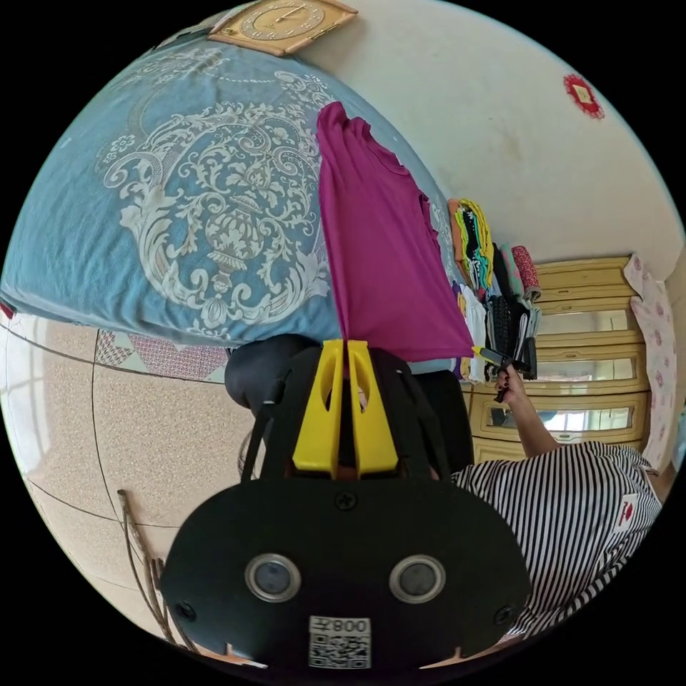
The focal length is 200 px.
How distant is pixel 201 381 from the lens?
25.16 inches

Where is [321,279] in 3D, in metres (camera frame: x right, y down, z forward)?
(-0.038, -0.105, 0.287)

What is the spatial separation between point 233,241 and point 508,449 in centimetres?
227.5

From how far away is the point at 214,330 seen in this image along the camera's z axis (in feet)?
0.72

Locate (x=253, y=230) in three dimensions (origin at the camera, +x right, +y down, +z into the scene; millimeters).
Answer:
(-121, -156, 218)

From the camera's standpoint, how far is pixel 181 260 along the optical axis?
0.16 meters

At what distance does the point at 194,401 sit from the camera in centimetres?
61.9

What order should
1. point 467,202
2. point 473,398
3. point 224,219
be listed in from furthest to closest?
1. point 473,398
2. point 467,202
3. point 224,219

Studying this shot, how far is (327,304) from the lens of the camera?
29.5 cm

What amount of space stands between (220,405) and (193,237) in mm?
709

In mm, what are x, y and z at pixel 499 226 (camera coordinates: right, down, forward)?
(1129, -908, 1055)

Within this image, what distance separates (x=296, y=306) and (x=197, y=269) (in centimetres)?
13.0

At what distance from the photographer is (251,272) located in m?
0.22

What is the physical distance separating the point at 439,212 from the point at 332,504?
115.7 centimetres

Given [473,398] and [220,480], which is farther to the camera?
[473,398]

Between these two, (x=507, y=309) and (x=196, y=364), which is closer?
(x=196, y=364)

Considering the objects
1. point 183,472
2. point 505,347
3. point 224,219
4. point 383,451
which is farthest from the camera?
point 505,347

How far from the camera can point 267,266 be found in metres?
0.23

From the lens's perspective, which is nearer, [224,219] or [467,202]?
[224,219]

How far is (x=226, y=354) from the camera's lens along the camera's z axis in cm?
68.7

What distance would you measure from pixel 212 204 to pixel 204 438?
0.81 m

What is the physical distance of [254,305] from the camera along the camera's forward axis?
0.22m
